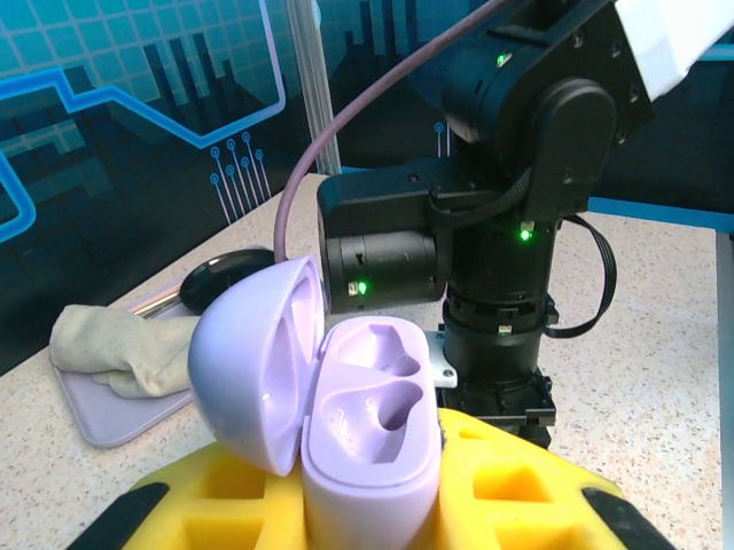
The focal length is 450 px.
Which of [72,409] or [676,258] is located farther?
[676,258]

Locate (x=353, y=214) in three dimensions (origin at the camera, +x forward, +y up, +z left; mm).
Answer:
(202, 27, 6)

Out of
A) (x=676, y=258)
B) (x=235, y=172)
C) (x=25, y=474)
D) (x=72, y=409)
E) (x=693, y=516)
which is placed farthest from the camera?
(x=235, y=172)

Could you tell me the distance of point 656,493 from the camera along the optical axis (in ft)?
1.09

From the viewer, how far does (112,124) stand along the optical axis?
0.58m

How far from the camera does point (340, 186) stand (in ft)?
0.70

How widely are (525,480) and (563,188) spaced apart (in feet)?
0.50

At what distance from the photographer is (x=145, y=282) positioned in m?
0.66

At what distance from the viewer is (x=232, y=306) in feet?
0.22

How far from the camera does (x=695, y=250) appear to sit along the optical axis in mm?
567

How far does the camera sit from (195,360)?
0.06 metres

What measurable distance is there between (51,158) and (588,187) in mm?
593

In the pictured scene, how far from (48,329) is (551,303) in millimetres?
604

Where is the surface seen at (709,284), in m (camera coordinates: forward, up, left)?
(0.513, -0.012, -0.398)

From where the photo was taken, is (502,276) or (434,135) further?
(434,135)

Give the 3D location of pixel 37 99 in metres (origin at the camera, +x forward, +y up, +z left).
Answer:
(0.508, 0.202, 0.379)

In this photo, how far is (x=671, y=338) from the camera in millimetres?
452

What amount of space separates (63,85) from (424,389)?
25.03 inches

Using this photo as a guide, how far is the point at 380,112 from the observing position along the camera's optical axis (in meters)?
0.85

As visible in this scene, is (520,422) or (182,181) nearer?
(520,422)

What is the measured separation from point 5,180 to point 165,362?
0.911ft

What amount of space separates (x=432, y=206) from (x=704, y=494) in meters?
0.32

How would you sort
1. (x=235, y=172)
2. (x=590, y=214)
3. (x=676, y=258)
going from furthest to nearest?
(x=235, y=172), (x=590, y=214), (x=676, y=258)
